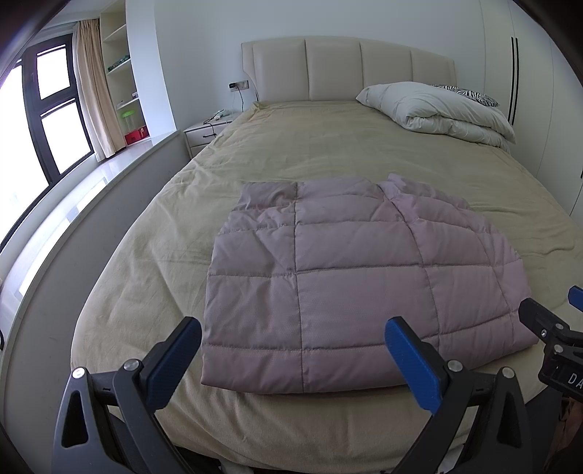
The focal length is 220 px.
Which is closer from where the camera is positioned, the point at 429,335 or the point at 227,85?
the point at 429,335

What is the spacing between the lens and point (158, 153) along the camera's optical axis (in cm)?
136.5

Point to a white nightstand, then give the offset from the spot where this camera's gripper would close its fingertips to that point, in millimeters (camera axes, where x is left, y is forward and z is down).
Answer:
(208, 133), offset (706, 1468, -1035)

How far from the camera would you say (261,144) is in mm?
767

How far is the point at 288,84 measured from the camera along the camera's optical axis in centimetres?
143.4

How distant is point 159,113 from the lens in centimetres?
149.8

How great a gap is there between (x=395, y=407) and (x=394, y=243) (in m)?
0.18

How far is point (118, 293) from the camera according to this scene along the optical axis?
0.31 meters

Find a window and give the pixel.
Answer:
[47,117]

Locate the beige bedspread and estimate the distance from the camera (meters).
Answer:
(328, 146), 0.722 meters

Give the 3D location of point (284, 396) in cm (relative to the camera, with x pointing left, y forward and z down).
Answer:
(0.9, 20.4, 15.4)

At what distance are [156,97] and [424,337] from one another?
2332 millimetres

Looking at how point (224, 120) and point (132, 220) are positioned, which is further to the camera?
point (224, 120)

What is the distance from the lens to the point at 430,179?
1.711 ft

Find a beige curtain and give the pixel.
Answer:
(93, 88)

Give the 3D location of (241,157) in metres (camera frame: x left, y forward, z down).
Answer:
(0.168, 0.686, -0.316)

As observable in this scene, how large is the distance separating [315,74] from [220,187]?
1.53 metres

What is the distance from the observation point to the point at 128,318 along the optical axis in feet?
0.90

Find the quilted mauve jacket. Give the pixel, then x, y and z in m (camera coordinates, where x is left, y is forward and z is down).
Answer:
(350, 281), at (-0.058, 0.217, 0.029)

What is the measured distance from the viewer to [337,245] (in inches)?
9.65

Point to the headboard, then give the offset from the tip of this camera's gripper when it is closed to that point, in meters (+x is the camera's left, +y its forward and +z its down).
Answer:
(346,69), offset (-0.431, 1.155, -1.472)

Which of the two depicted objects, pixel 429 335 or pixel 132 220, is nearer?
pixel 429 335

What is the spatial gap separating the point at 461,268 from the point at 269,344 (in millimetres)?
233
